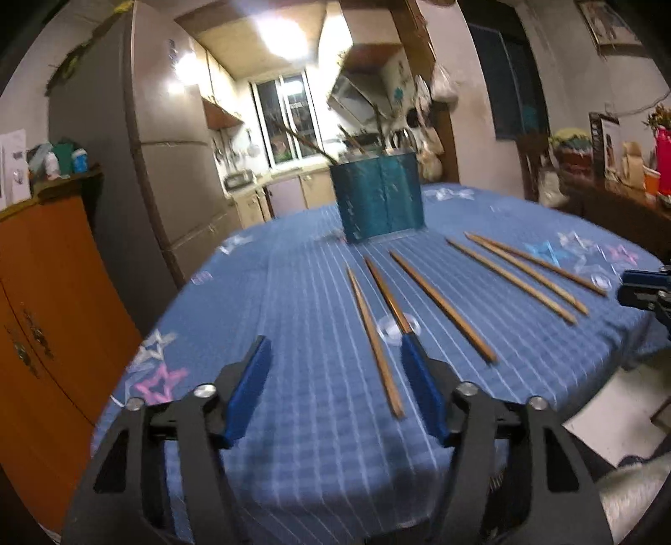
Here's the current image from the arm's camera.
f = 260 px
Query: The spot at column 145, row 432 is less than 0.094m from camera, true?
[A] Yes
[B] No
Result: A
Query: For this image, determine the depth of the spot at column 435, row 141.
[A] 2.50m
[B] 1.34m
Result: B
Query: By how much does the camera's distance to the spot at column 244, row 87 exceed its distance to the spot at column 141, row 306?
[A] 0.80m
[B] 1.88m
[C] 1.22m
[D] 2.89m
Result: B
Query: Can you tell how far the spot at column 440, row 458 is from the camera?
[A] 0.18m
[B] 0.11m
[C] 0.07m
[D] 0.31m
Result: B
